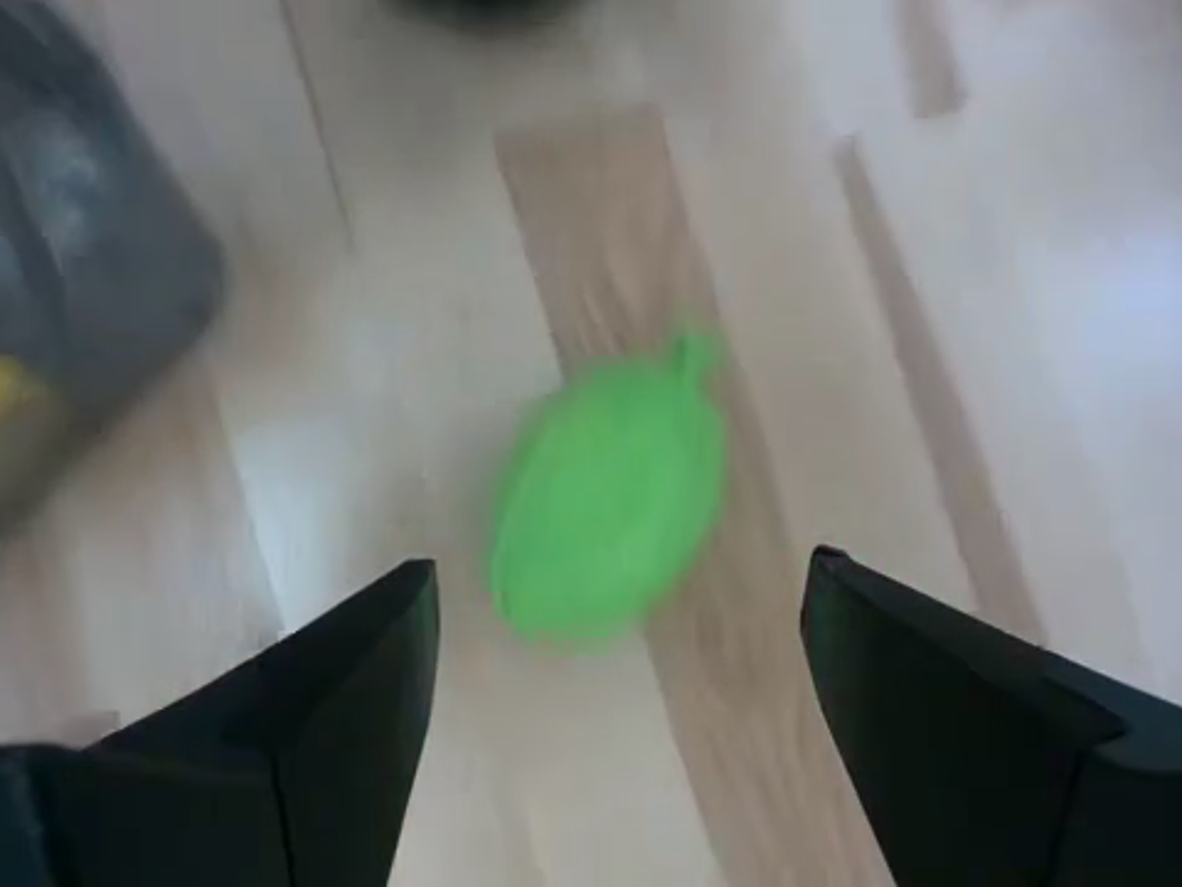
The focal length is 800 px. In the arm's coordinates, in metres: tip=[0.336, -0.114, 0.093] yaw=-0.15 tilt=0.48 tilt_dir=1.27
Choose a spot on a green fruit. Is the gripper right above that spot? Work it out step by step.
Green fruit: pixel (607, 489)
Spot straight below the gripper: (572, 578)
Gap right in the image ~ 0.007 m
Gap up in the image ~ 0.018 m
Image right, in the arm's axes = (cos(yaw), sin(yaw)) = (cos(-0.15), sin(-0.15)) = (0.989, -0.149)
Image up, in the arm's axes = (-sin(yaw), cos(yaw)) = (0.149, 0.989)
Move = gap right * image right + gap up * image up = 0.007 * (0.989, -0.149) + 0.018 * (0.149, 0.989) = (0.010, 0.017) m
New position = tip + move = (0.336, -0.114) + (0.010, 0.017) = (0.346, -0.097) m
Length of the move = sqrt(0.010**2 + 0.017**2) = 0.01972 m
Lined up (within 0.02 m)? 0.01972 < 0.02, so yes
